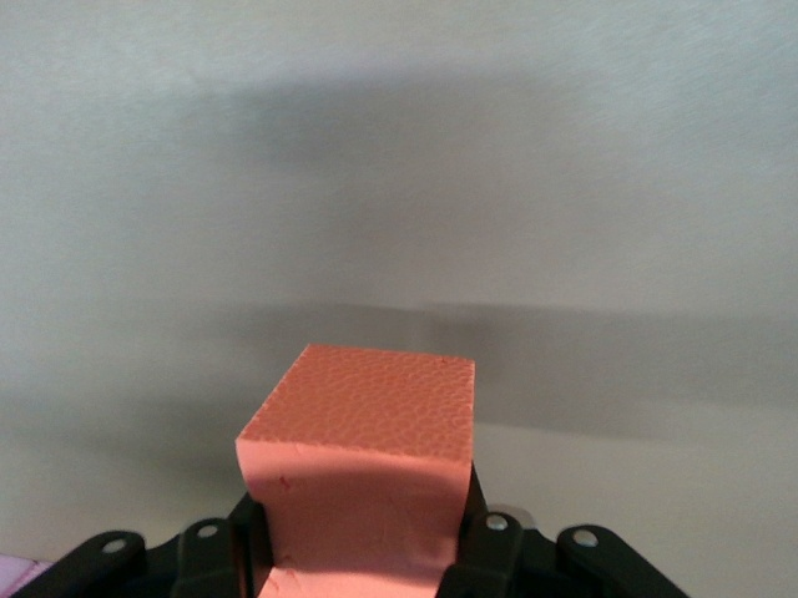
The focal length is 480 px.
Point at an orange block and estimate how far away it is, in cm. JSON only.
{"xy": [355, 449], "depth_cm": 11.3}
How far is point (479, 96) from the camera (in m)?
0.18
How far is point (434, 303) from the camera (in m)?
0.21
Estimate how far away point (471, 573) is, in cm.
8.9
